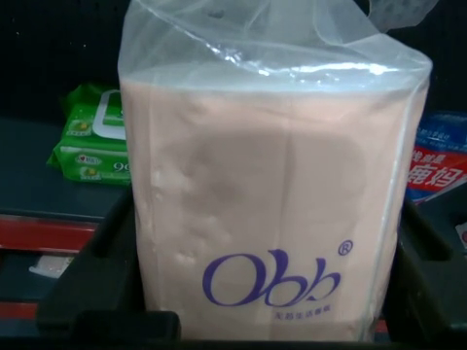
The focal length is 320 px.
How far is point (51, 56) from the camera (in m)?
0.365
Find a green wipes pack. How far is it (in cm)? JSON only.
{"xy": [89, 155], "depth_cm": 34.7}
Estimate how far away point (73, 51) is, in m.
0.361
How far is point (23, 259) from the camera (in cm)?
70.7
